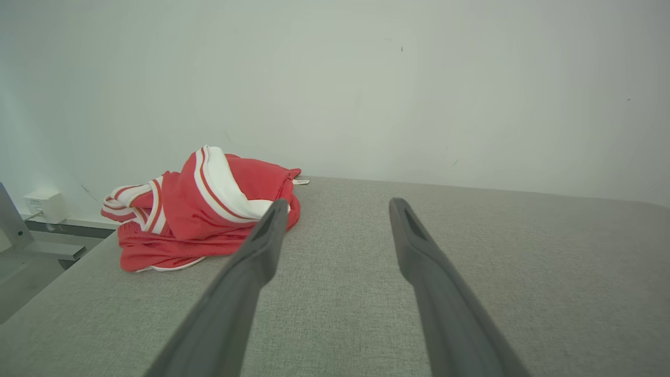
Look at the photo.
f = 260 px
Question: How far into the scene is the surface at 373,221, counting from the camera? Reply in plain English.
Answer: Estimated at 14 in.

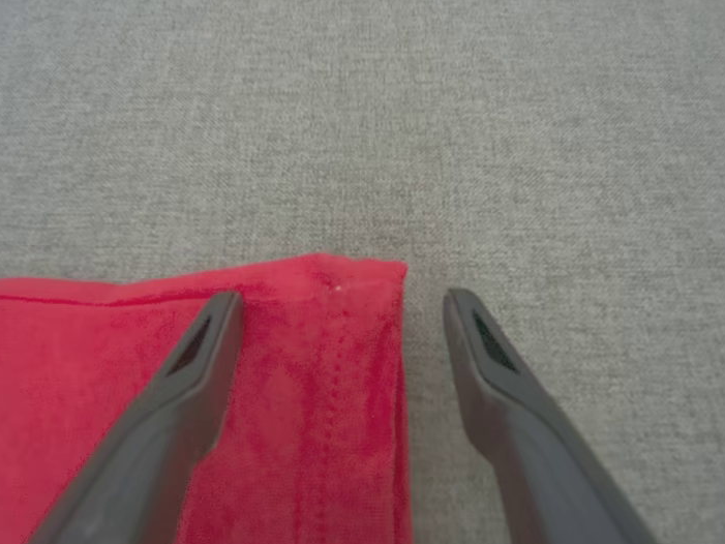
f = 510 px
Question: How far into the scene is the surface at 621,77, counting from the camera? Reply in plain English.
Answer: Estimated at 6 in.

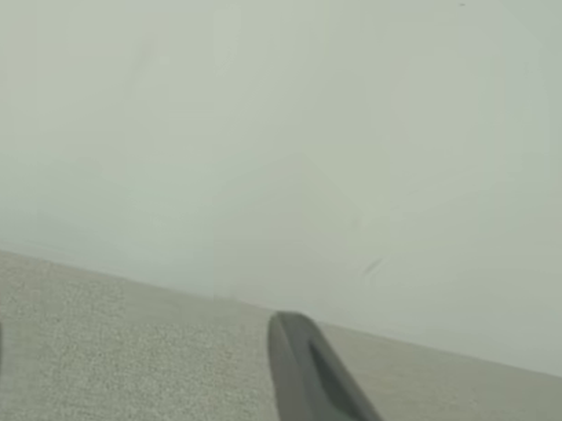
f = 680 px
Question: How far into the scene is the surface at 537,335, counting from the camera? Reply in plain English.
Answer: Estimated at 30 in.

